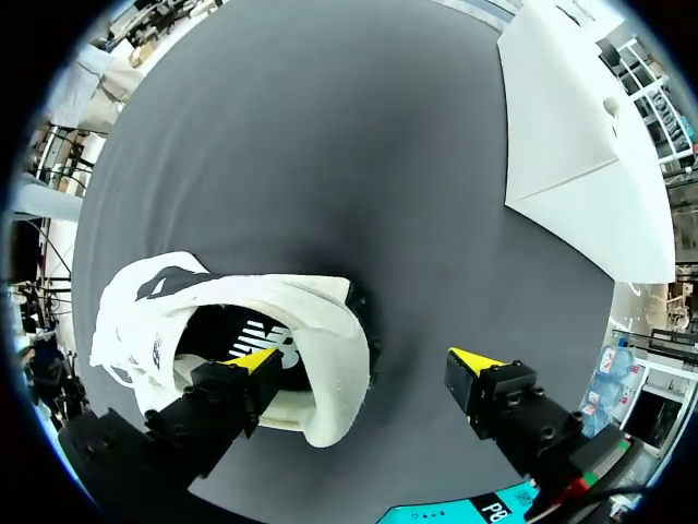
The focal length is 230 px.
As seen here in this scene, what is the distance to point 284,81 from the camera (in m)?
0.18

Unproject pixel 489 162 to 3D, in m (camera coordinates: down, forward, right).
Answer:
(-0.110, 0.194, 0.128)

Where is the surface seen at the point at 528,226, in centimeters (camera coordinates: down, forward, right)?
(-4.5, 19.7, 17.4)

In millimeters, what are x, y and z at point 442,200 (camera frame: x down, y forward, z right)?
(-61, 189, 68)

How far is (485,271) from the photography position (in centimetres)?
19.1

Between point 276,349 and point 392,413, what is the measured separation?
0.466 ft

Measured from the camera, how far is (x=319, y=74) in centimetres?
18.3

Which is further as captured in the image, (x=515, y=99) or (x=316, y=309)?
(x=515, y=99)

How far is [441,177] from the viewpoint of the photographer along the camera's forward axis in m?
0.19

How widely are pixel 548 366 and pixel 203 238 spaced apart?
1.332 feet

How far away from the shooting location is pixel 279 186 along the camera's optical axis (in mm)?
179

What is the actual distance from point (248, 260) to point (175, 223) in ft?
0.33

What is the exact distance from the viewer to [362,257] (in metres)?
0.18

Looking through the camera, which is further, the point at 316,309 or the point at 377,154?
the point at 377,154

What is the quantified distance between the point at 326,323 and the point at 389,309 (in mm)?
92

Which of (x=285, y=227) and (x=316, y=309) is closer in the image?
(x=316, y=309)

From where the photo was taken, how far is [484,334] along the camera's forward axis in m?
0.19

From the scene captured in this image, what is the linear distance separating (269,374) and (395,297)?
11.9 centimetres

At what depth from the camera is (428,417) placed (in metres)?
0.18

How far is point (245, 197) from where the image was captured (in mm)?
176

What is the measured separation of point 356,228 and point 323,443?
5.98 inches
